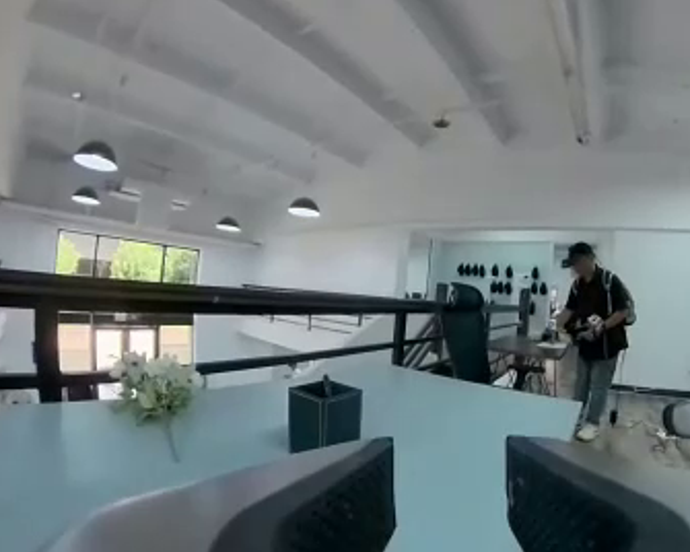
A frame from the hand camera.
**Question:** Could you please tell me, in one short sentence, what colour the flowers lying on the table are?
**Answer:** The flowers are white.

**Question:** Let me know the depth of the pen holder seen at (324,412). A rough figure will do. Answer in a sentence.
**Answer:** The pen holder seen at (324,412) is at a depth of 0.5 m.

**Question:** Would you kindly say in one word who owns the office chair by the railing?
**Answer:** Unknown

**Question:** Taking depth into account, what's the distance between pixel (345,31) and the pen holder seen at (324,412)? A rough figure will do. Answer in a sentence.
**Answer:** The estimated distance from the pen holder seen at (324,412) to pixel (345,31) is 3.8 m.

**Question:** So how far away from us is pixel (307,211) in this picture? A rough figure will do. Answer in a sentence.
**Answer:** The estimated depth of pixel (307,211) from the camera is 5.2 m.

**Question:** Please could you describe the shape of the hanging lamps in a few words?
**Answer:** Rounded domes

